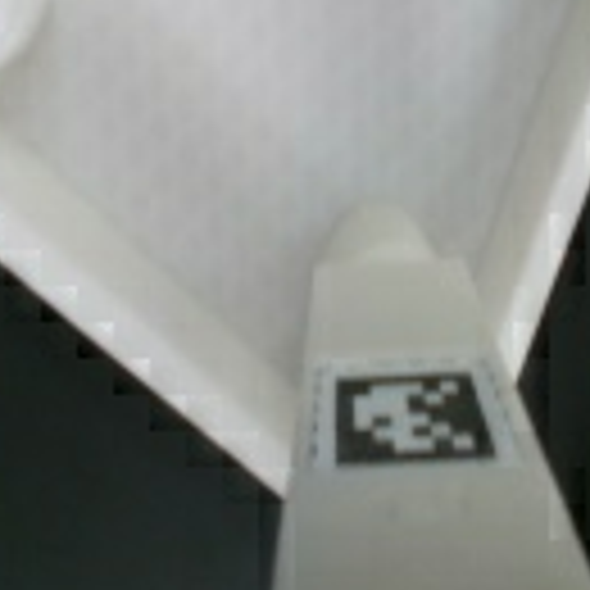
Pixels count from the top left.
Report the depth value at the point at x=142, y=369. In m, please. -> 0.155 m, roughly.
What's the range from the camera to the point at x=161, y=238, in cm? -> Somewhere near 17.6 cm.
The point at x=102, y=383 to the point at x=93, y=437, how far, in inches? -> Around 0.3 in, point to point.
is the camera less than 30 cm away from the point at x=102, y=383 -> Yes.
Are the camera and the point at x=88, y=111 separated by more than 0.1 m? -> Yes.
